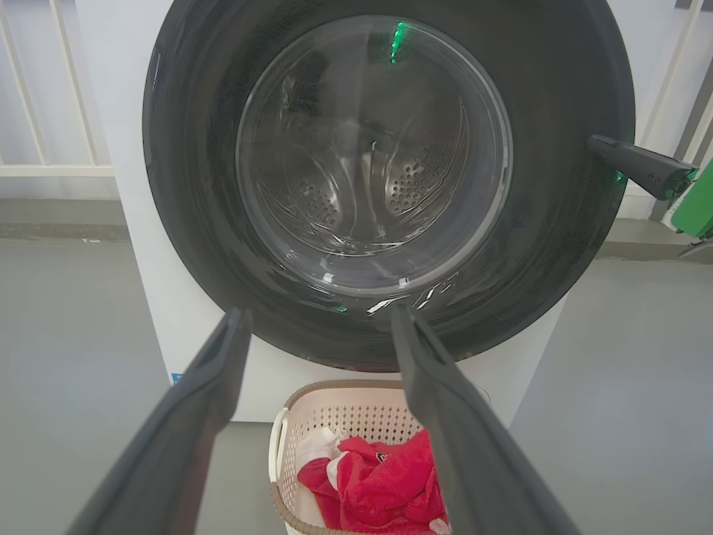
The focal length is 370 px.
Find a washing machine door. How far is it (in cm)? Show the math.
Pixel: (201, 144)
Edge pixels: (149, 183), (624, 183)
Span in the image = 624 - 149 = 475 px
Actual span ≈ 49.5 cm
Distance = focal length * actual span / span in the image = 370 * 49.5 / 475 = 38.6 cm
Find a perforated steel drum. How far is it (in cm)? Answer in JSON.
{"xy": [366, 183], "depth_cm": 47.6}
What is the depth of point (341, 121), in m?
0.430
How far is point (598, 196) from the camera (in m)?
0.366
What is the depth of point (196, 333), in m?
0.556
